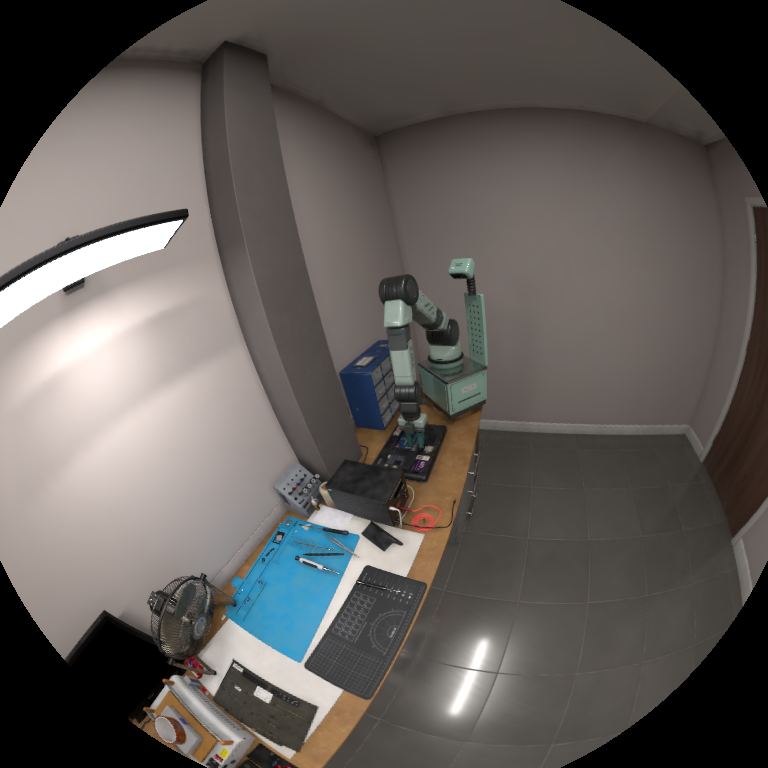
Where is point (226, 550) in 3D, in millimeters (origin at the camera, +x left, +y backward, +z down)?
(496, -572, 524)

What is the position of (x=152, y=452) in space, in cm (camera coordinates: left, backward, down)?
(56.2, -42.1, 16.6)

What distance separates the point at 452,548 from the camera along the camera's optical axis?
4.020 ft

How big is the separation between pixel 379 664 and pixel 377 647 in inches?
1.89

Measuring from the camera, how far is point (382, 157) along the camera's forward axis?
131.9 cm

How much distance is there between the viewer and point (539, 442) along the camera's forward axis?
177.1 cm

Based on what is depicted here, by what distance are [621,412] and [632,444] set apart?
0.307 m

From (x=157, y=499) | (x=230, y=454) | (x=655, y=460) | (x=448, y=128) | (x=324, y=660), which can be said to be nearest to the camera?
(x=324, y=660)

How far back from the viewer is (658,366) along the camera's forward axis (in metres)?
1.124

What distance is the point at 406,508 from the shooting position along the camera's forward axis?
0.727 m

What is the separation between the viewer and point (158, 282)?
16.29 inches

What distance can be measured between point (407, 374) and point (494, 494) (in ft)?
4.067

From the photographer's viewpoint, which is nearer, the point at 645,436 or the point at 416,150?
the point at 416,150

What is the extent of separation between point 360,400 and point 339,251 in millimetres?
698

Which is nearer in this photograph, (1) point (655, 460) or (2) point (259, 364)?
(2) point (259, 364)

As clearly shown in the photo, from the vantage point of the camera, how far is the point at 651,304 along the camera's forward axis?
99.4 cm

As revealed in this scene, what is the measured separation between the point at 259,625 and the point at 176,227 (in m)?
0.939

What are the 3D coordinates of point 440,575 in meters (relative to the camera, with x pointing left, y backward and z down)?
(-0.307, -1.089, 1.042)

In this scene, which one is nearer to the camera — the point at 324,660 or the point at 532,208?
the point at 324,660

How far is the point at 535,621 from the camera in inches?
26.94

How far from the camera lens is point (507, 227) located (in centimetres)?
128.2

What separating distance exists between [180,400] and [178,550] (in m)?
0.427

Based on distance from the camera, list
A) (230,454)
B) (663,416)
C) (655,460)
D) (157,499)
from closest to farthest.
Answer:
(157,499) → (230,454) → (655,460) → (663,416)
